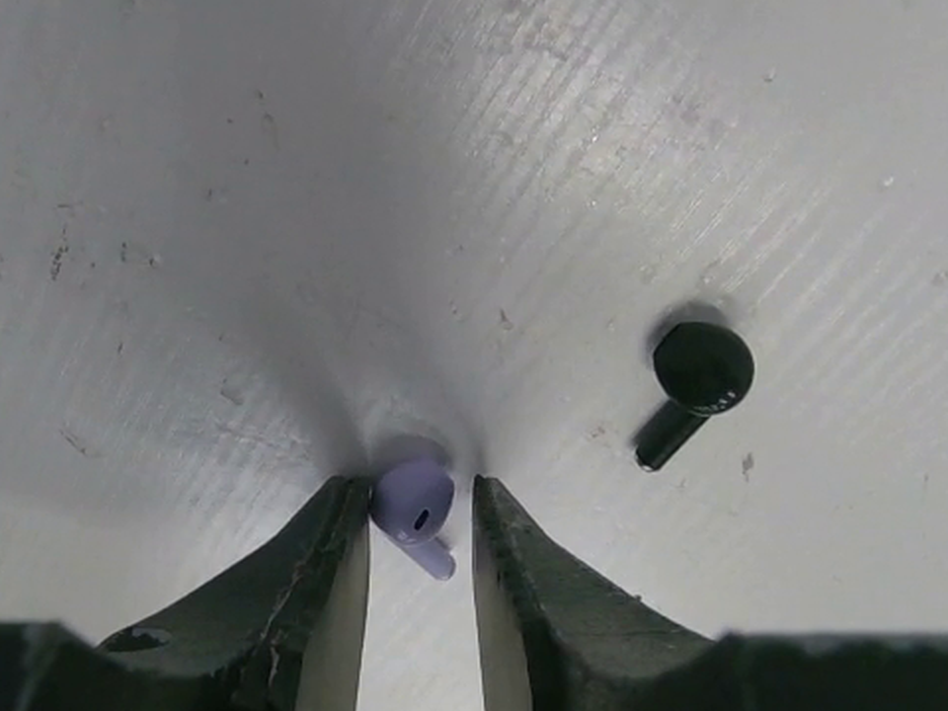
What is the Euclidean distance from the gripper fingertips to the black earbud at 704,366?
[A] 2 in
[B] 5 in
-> [A]
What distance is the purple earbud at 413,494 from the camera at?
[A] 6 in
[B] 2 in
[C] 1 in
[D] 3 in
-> [A]
